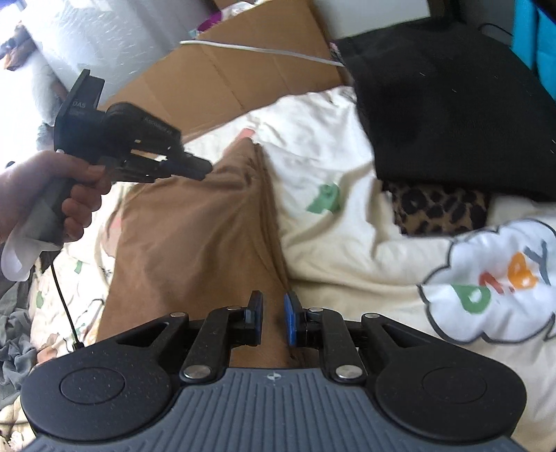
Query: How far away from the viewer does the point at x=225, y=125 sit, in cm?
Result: 51.5 centimetres.
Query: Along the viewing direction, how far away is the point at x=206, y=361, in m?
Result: 0.060 metres.
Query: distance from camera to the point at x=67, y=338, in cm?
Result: 33.4 centimetres.
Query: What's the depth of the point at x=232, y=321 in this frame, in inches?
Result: 3.6 inches.
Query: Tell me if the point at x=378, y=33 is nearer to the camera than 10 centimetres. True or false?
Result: False.
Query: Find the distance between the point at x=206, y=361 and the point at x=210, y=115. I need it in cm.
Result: 61.2 centimetres.
